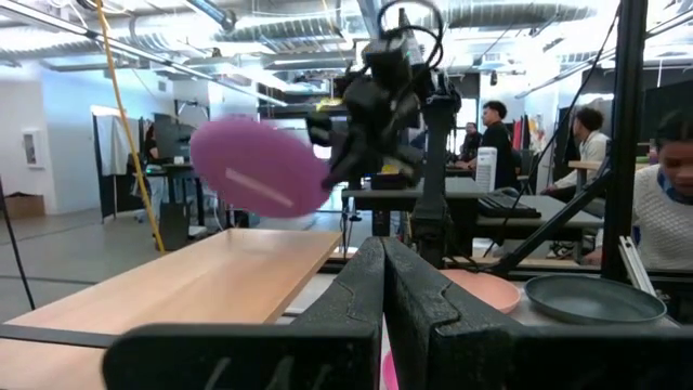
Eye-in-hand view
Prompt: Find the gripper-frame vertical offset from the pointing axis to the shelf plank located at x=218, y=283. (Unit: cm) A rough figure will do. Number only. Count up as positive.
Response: -14

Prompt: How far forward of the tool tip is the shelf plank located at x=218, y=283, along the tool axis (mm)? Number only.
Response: 198

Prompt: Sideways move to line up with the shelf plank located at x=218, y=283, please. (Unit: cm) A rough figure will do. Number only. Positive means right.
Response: -14

